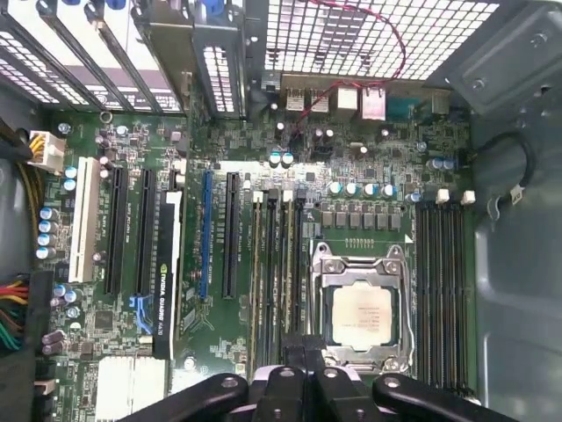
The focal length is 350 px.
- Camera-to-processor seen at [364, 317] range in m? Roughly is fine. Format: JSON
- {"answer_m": 0.25}
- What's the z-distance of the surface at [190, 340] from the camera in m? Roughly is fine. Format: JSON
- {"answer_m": 0.25}
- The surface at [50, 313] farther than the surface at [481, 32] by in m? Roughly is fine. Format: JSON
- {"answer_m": 0.06}
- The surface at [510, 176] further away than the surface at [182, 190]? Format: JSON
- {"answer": true}
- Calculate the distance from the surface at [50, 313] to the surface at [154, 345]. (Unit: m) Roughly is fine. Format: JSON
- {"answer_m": 0.11}
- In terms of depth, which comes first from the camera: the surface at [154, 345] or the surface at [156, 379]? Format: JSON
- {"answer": "surface at [154, 345]"}
